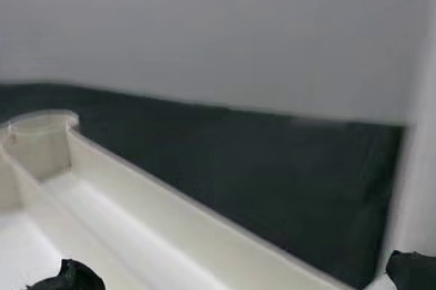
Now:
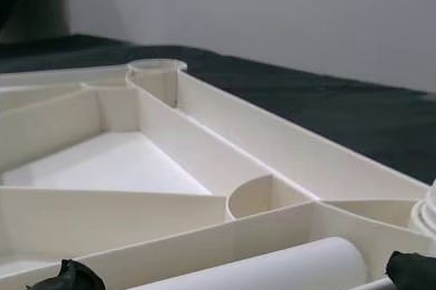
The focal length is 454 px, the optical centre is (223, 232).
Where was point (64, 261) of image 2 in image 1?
on the gripper
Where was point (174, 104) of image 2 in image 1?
[56, 175]
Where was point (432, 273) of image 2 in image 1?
on the gripper
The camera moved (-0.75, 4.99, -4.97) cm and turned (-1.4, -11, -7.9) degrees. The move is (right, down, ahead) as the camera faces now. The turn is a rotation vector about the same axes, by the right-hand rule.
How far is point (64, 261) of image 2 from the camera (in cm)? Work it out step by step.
In image 1: it moves with the camera, so can't triangulate
Depth by eye ≈ 10.0 cm
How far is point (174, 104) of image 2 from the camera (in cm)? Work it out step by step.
In image 1: (56, 175)
Lens distortion: small
Corrected for the turn = (56, 175) rotated by (1.4, 11, 7.9) degrees = (158, 151)
Parallax in y = 151 - 104 = 47 px
Pixels from centre = 151 - 232 = -81 px
Depth = (focal length · move down - pixels from centre · move ahead) / parallax = (454 · 4.99 - (-81) · (-4.97)) / 47 = (2265.46 - 402.57) / 47 = 1862.89 / 47 = 39.6 cm
